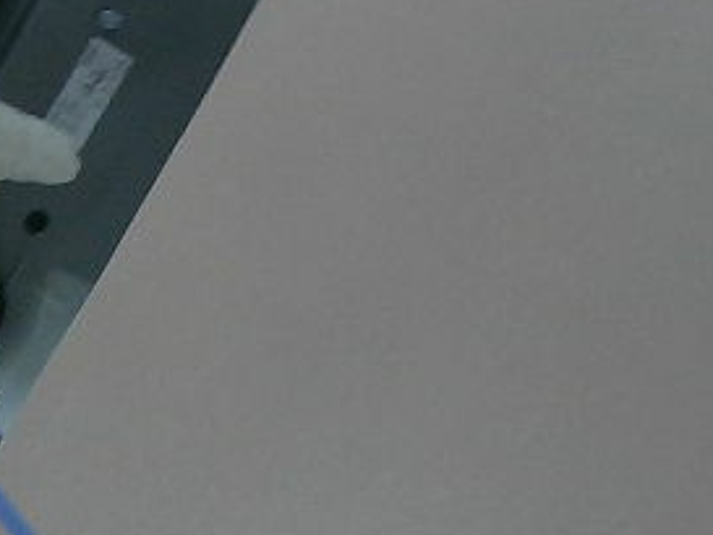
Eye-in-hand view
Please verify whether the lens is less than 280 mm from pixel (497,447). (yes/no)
No.
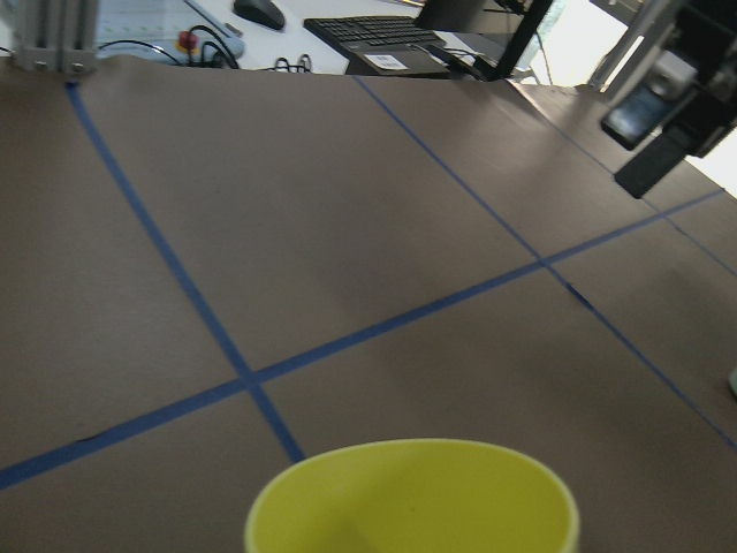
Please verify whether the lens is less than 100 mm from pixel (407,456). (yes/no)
No.
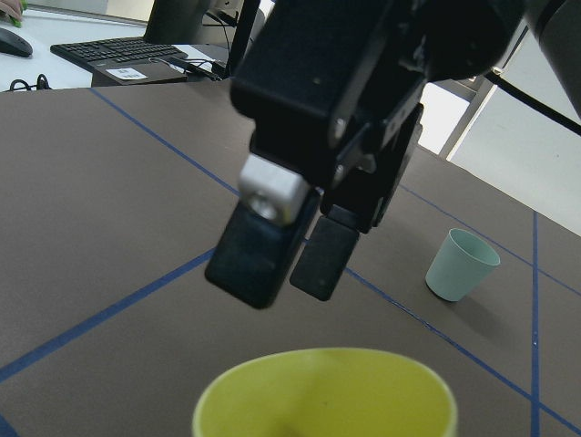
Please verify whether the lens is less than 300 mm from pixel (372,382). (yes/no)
Yes.
